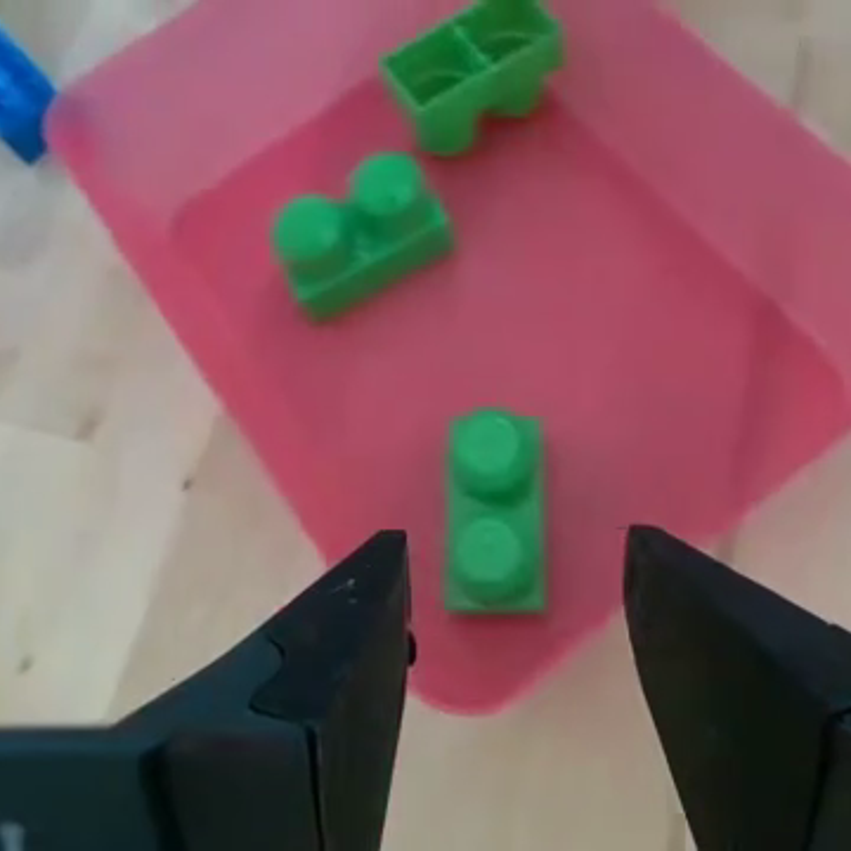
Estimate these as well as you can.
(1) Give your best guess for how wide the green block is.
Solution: Close to 3.0 centimeters.
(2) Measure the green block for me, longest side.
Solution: 6.1 centimeters.
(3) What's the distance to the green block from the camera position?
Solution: About 22.8 centimeters.
